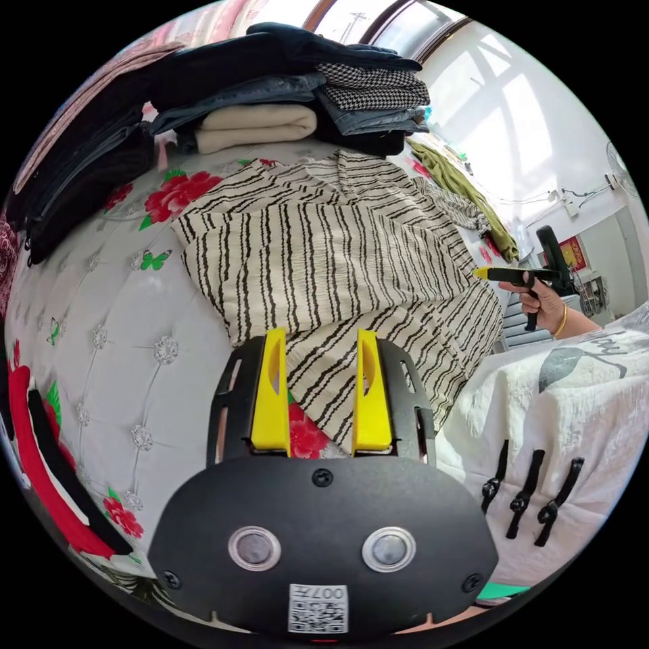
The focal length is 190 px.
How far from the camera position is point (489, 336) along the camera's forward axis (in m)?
0.376

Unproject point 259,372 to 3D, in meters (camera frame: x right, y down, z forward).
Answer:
(-0.032, 0.020, 0.087)

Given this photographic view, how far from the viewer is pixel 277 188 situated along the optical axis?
28.4 cm

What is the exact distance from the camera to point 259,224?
238 mm

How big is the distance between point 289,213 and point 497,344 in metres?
0.568

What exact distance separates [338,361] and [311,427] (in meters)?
0.089

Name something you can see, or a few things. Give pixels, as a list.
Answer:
- floral quilted bed (101, 324)

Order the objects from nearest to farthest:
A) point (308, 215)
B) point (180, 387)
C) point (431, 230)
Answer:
point (180, 387), point (308, 215), point (431, 230)

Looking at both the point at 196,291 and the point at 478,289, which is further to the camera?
the point at 478,289

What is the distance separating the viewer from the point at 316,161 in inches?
12.56

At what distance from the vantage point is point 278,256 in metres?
0.234

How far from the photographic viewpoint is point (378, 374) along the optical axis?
8.8 centimetres

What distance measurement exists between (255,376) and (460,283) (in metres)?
0.447

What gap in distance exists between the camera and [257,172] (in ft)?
0.873

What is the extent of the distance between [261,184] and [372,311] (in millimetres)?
299

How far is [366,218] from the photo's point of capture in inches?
11.37

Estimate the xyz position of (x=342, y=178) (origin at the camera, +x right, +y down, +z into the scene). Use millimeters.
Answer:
(34, -330, 337)

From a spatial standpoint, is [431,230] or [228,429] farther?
[431,230]
